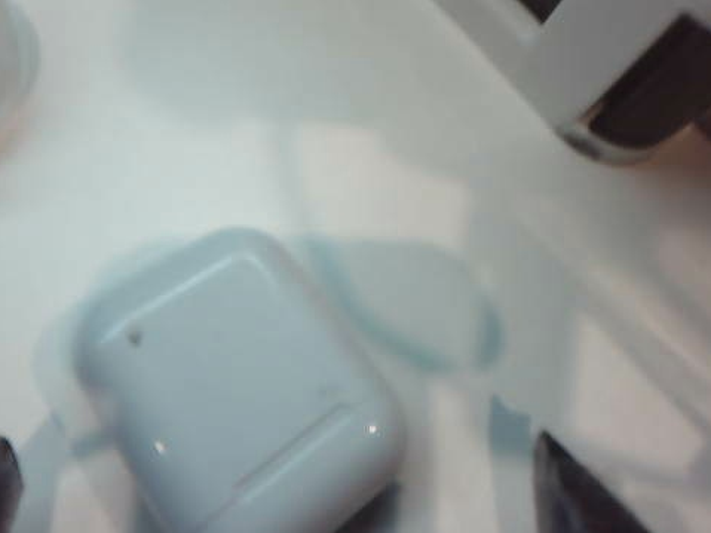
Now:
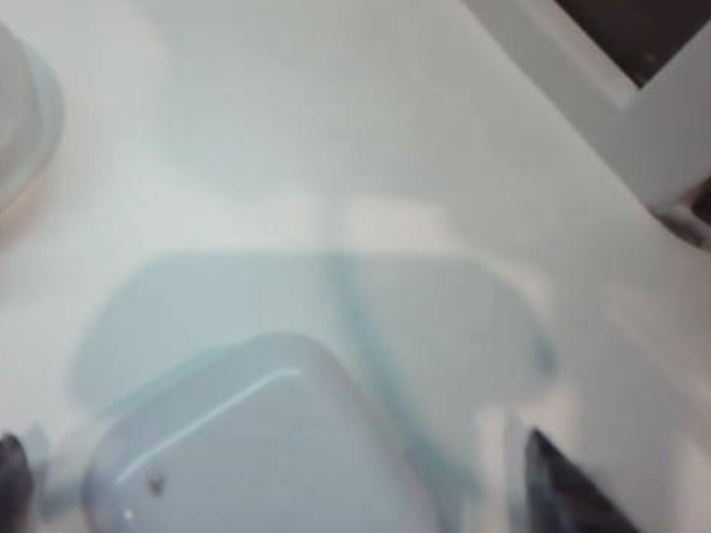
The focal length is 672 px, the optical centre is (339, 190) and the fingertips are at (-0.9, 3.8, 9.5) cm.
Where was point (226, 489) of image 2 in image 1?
[193, 342]
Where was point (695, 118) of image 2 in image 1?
[585, 46]
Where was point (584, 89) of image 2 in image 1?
[497, 27]
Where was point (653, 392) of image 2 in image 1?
[554, 278]
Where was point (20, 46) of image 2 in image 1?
out of view
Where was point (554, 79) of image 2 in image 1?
[473, 20]
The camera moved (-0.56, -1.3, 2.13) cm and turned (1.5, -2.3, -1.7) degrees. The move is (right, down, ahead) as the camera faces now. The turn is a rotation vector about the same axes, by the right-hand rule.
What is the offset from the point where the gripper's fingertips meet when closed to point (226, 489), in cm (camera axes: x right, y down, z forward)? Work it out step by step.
In image 1: (193, 342)
Lens distortion: small
Corrected for the turn = (193, 342) rotated by (-1.5, 2.3, 1.7) degrees = (216, 355)
Parallax in y = 355 - 489 = -134 px
Pixels from centre = 355 - 190 = 165 px
Depth = (focal length * move down - pixels from centre * move ahead) / parallax = (672 * (-1.3) - 165 * 2.13) / (-134) = (-873.6 - 351.45) / (-134) = -1225.05 / (-134) = 9.1 cm
Right of the camera = (x - centre x) * depth / focal length = (226 - 339) * 9.1 / 672 = -1.5 cm
Down from the camera = (y - centre y) * depth / focal length = (489 - 190) * 9.1 / 672 = 4.0 cm
Offset = (right, down, depth) - fingertips = (-1.5, 4.0, 9.1) - (-0.9, 3.8, 9.5) = (-0.6, 0.2, -0.4) cm
Would the fingertips close on that exact spot? yes
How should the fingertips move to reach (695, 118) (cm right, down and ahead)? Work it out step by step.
In image 1: (585, 46)
Lens distortion: small
Corrected for the turn = (585, 46) rotated by (-1.5, 2.3, 1.7) degrees = (619, 70)
Parallax in x = 619 - 695 = -76 px
Pixels from centre = 619 - 339 = 280 px
Depth = (focal length * move right - pixels from centre * move ahead) / parallax = (672 * (-0.56) - 280 * 2.13) / (-76) = (-376.32 - 596.4) / (-76) = -972.72 / (-76) = 12.8 cm
Right of the camera = (x - centre x) * depth / focal length = (695 - 339) * 12.8 / 672 = 6.8 cm
Down from the camera = (y - centre y) * depth / focal length = (118 - 190) * 12.8 / 672 = -1.4 cm
Offset = (right, down, depth) - fingertips = (6.8, -1.4, 12.8) - (-0.9, 3.8, 9.5) = (7.7, -5.2, 3.3) cm
Would the fingertips close on that exact spot? no
